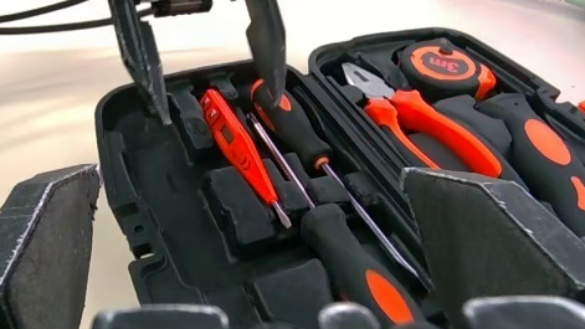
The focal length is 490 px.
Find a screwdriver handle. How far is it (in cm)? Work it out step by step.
Location: (357, 274)
Opposite edges: (335, 288), (373, 258)
Size in pixels = sqrt((373 - 335)^2 + (288 - 258)^2) = 48 px
Real size ≈ 2.2 cm
Depth = focal length * real size / size in pixels = 490 * 2.2 / 48 = 22.5 cm
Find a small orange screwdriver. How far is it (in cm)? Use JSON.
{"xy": [232, 138], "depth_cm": 28.3}
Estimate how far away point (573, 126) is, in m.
0.298
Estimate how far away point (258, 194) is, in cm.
26.3
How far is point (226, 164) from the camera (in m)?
0.293
